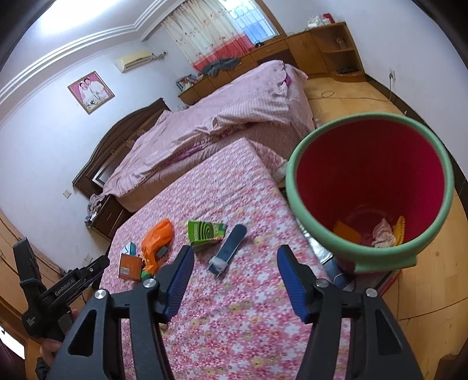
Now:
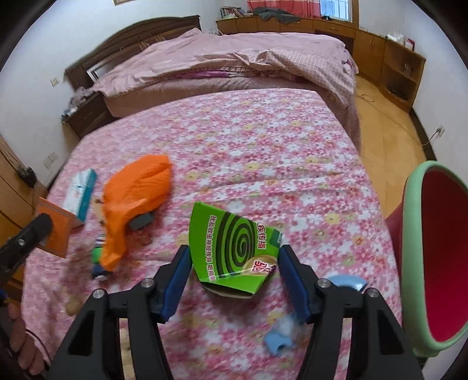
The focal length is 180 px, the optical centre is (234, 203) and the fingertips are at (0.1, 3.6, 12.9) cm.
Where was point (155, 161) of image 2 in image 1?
[161, 222]
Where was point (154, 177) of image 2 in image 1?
[162, 228]
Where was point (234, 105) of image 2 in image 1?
[196, 177]
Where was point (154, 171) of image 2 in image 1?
[162, 225]
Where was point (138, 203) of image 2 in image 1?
[157, 239]
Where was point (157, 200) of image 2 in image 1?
[167, 238]
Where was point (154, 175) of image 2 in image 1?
[163, 227]
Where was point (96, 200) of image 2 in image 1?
[138, 255]
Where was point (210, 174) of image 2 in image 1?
[188, 219]
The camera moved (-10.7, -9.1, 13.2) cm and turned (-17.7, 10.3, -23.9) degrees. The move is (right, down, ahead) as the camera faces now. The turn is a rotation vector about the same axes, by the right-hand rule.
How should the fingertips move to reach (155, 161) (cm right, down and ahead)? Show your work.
In image 1: (161, 222)
Lens distortion: small
Corrected for the turn = (161, 222) rotated by (17.7, -10.3, 23.9) degrees = (127, 123)
Parallax in y = 123 - 161 = -38 px
Pixels from centre = 123 - 203 = -80 px
Depth = (focal length × move down - pixels from centre × move ahead) / parallax = (180 × (-9.1) - (-80) × 13.2) / (-38) = (-1638 - (-1056)) / (-38) = -582 / (-38) = 15.3 cm
Right of the camera ≈ -7.4 cm
Down from the camera ≈ -3.9 cm
Offset = (right, down, depth) - fingertips = (-7.4, -3.9, 15.3) - (0.1, 3.6, 12.9) = (-7.5, -7.5, 2.4) cm
Between the fingers? no
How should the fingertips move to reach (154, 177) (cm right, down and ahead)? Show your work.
In image 1: (162, 228)
Lens distortion: small
Corrected for the turn = (162, 228) rotated by (17.7, -10.3, 23.9) degrees = (126, 130)
Parallax in y = 130 - 177 = -47 px
Pixels from centre = 130 - 203 = -73 px
Depth = (focal length × move down - pixels from centre × move ahead) / parallax = (180 × (-9.1) - (-73) × 13.2) / (-47) = (-1638 - (-963.6)) / (-47) = -674.4 / (-47) = 14.3 cm
Right of the camera ≈ -7.0 cm
Down from the camera ≈ -2.3 cm
Offset = (right, down, depth) - fingertips = (-7.0, -2.3, 14.3) - (0.1, 3.6, 12.9) = (-7.1, -5.9, 1.4) cm
Between the fingers? no
